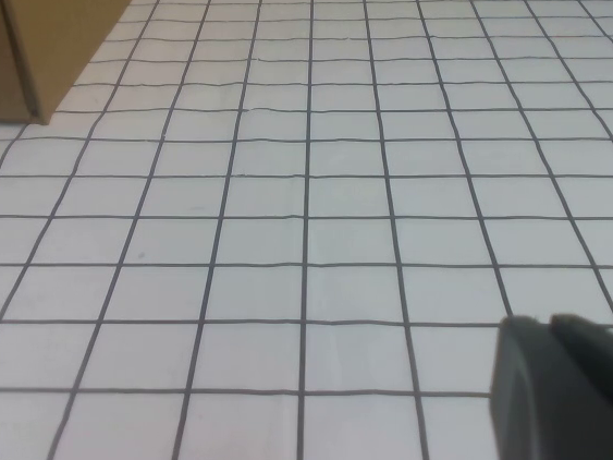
**600 millimetres — is the surface at [21, 198] closer than that to the camera?
A. No
B. Yes**
B.

**From the surface at [483, 56], how far is the surface at [568, 440]?
A. 874 millimetres
B. 479 millimetres**
B.

**Could you estimate how far the surface at [562, 161] is from the camera?
A. 280 millimetres
B. 399 millimetres**
B.

